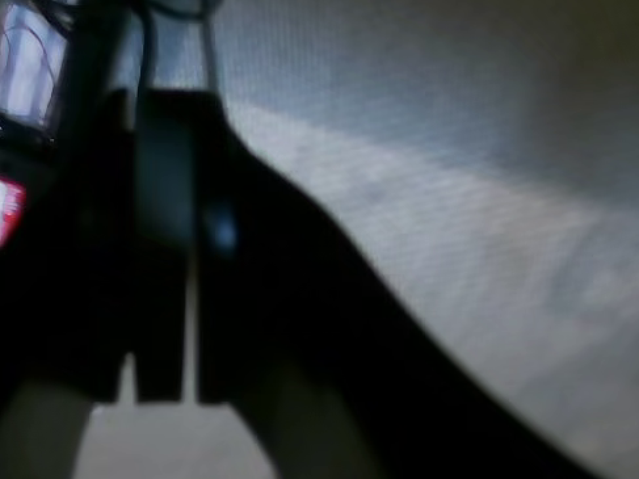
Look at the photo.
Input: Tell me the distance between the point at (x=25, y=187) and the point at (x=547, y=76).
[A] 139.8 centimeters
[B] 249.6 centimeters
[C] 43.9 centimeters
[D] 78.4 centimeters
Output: C
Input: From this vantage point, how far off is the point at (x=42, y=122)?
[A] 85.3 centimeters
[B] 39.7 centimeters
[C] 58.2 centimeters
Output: C
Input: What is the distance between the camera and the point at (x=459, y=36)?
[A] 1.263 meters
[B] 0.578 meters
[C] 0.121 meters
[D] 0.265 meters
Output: B
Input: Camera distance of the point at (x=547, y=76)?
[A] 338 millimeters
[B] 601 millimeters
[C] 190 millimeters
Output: B
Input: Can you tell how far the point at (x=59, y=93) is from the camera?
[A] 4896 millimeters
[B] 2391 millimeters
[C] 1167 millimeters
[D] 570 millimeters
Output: D
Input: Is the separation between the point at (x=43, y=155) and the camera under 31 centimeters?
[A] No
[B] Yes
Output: A
